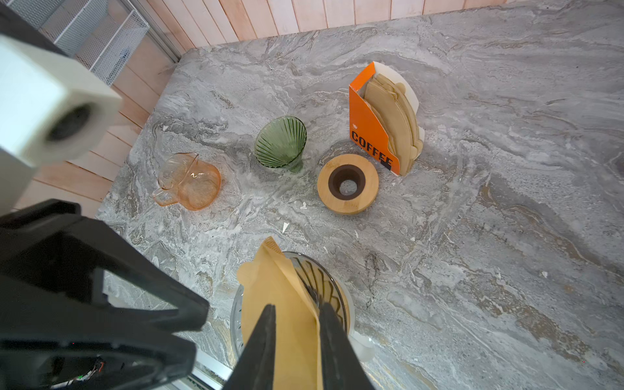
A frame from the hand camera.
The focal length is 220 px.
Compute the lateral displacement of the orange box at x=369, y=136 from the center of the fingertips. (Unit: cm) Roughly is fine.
12 cm right

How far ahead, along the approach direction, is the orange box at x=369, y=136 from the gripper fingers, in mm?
286 mm

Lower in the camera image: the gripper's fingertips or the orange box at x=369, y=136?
the gripper's fingertips

